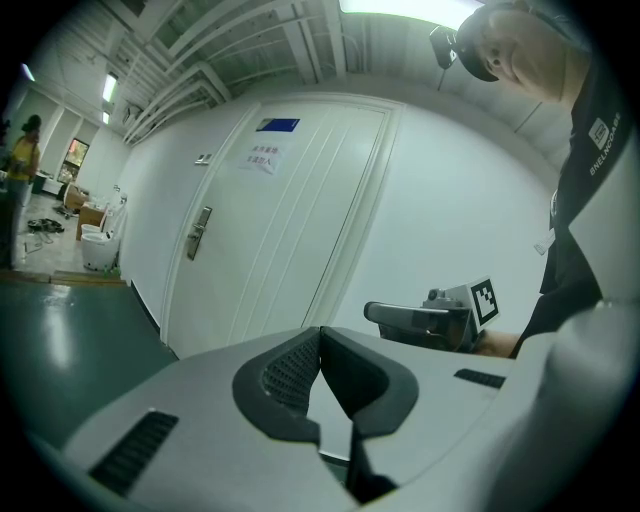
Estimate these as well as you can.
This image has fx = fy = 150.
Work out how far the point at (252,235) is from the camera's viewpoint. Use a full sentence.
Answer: The camera is separated from the point at (252,235) by 71.8 cm.
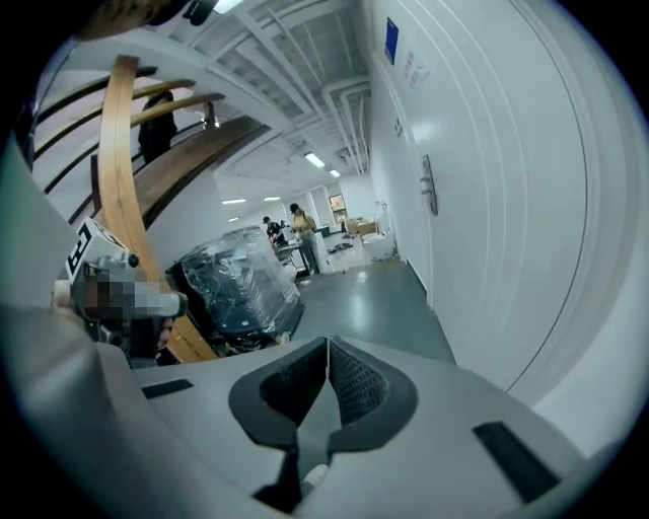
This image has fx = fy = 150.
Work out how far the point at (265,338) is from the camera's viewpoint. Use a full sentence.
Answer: The camera is separated from the point at (265,338) by 121.0 cm.
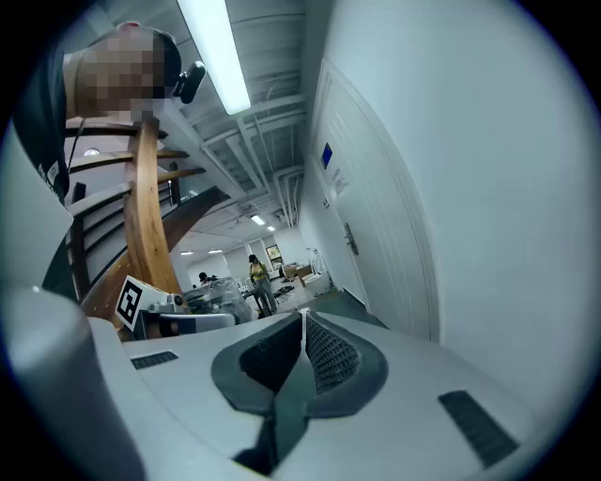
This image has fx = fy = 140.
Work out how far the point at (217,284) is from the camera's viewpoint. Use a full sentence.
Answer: The camera is separated from the point at (217,284) by 121.9 cm.
